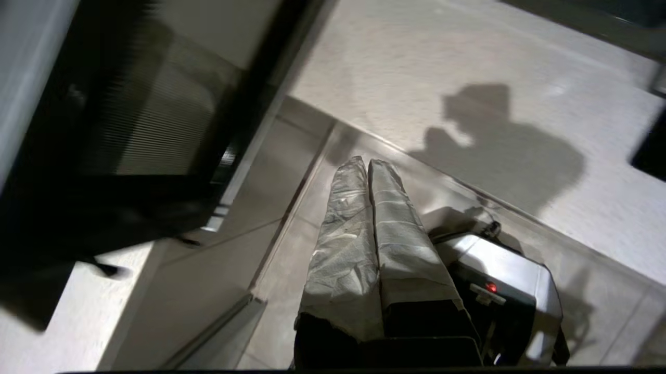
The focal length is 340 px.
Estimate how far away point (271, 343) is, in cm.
130.8
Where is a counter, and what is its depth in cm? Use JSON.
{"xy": [468, 67], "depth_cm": 38.6}
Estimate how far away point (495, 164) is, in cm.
38.9
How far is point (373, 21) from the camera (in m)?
0.394
